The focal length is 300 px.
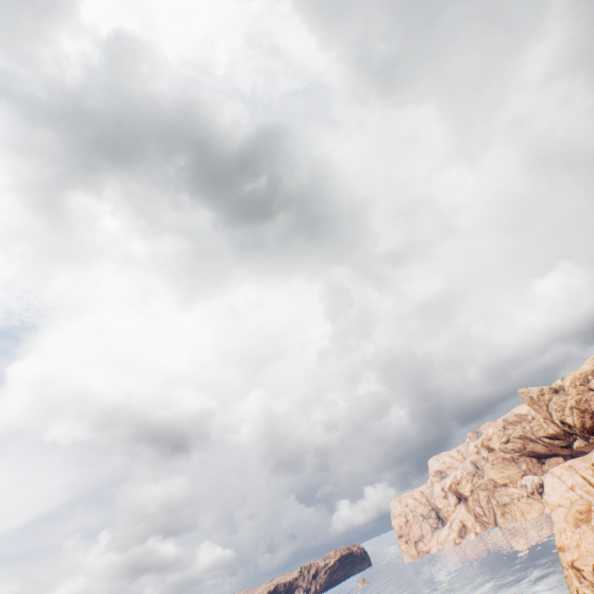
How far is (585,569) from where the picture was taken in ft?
180

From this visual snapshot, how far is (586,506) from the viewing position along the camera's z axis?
5684 centimetres

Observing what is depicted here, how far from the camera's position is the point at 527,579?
75875mm

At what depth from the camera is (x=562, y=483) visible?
62.2 meters

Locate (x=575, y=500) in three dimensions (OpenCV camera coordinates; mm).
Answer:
(55170, 40299, 58750)

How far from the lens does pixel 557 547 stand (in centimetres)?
5919

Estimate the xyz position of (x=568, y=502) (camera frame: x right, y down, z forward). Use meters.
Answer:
(55.04, 41.68, 60.22)

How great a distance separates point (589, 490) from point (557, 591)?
90.3 feet

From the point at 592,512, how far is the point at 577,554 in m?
8.47

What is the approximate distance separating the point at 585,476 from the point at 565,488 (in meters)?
6.43

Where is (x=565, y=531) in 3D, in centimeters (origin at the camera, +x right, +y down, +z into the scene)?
(5338, 4655, 5900)

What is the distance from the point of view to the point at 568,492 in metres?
60.6

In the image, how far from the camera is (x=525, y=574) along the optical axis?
79.1 meters

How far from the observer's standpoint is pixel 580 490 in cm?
5866

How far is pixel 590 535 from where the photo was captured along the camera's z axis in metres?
55.4
